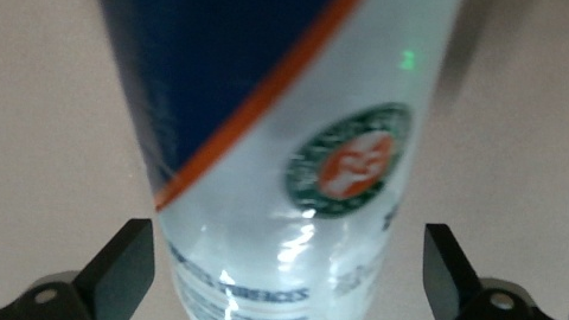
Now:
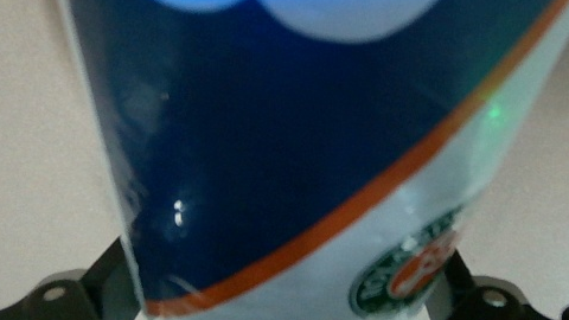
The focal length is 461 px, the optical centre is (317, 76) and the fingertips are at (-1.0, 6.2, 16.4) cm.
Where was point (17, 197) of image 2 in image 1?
[66, 165]
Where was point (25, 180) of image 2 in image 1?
[73, 149]
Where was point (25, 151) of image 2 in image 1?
[72, 121]
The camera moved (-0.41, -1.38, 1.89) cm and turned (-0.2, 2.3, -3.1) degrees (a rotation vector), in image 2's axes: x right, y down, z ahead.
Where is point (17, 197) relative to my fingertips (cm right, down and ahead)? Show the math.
In image 1: (66, 165)
Lens distortion: small
With the camera's turn undone = (66, 165) rotated by (0.2, -2.3, 3.1) degrees = (37, 151)
Parallax in y = 151 - 197 = -46 px
Pixels from centre = 151 - 76 = 75 px
Depth = (focal length × move down - pixels from centre × move ahead) / parallax = (461 × (-1.38) - 75 × 1.89) / (-46) = (-636.18 - 141.75) / (-46) = -777.93 / (-46) = 16.9 cm
Right of the camera ≈ -11.2 cm
Down from the camera ≈ 4.5 cm
From the fingertips = (right, down, depth) - fingertips = (-11.2, 4.5, 16.9) - (-1.0, 6.2, 16.4) = (-10.2, -1.7, 0.5) cm
Would closing now pinch that exact spot? no
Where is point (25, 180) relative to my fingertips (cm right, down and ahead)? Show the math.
In image 1: (73, 149)
Lens distortion: small
With the camera's turn undone = (73, 149) rotated by (0.2, -2.3, 3.1) degrees = (45, 135)
Parallax in y = 135 - 180 = -45 px
Pixels from centre = 135 - 76 = 59 px
Depth = (focal length × move down - pixels from centre × move ahead) / parallax = (461 × (-1.38) - 59 × 1.89) / (-45) = (-636.18 - 111.51) / (-45) = -747.69 / (-45) = 16.6 cm
Right of the camera ≈ -10.7 cm
Down from the camera ≈ 3.8 cm
From the fingertips = (right, down, depth) - fingertips = (-10.7, 3.8, 16.6) - (-1.0, 6.2, 16.4) = (-9.7, -2.4, 0.2) cm
Would closing now pinch that exact spot? no
